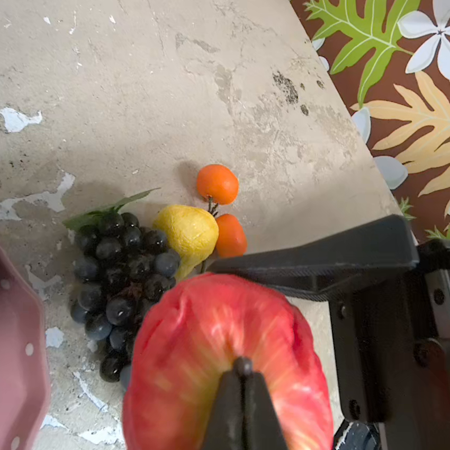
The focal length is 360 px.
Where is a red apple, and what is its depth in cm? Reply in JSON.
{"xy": [219, 318], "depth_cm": 10.4}
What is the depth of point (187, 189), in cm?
36.7
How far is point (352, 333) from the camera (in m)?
0.168
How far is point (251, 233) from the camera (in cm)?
39.9
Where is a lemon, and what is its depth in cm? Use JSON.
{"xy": [188, 224], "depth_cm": 29.0}
